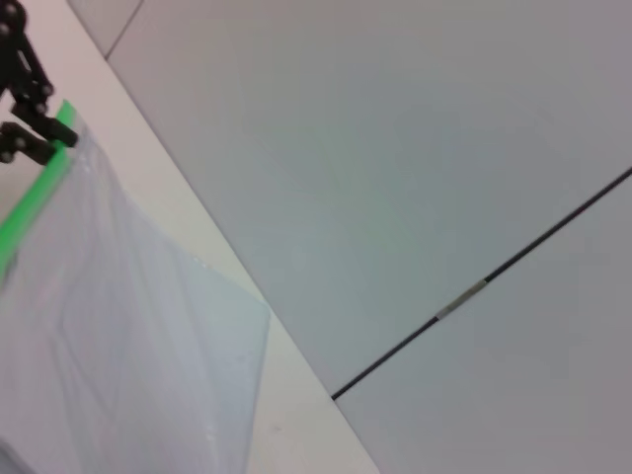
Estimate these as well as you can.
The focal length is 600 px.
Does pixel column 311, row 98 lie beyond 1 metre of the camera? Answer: no
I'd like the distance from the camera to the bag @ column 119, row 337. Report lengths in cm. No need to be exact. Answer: approximately 37 centimetres
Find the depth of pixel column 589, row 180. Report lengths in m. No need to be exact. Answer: approximately 0.37 metres
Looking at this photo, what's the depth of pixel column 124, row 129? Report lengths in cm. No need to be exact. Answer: approximately 53 centimetres
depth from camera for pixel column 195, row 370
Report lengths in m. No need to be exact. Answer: approximately 0.40 metres
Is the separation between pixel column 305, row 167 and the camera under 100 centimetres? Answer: yes
